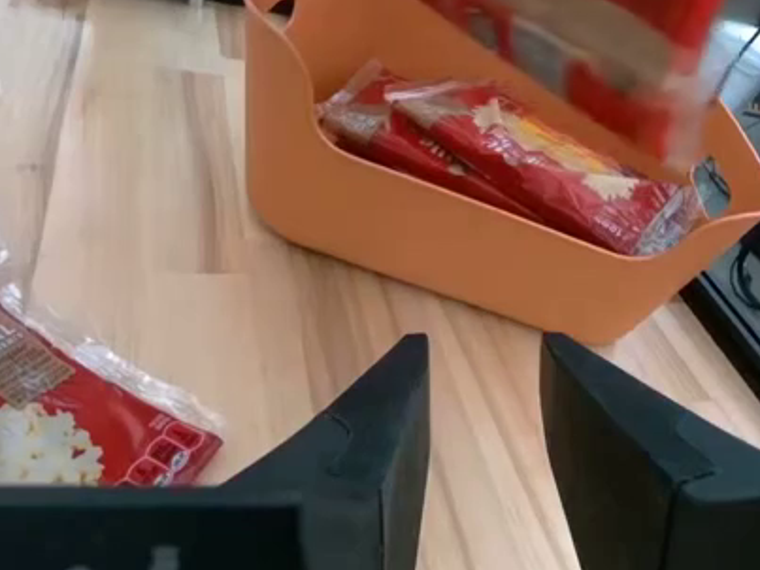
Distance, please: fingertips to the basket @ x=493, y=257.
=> 206 mm
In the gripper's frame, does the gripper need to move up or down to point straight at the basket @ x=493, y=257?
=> down
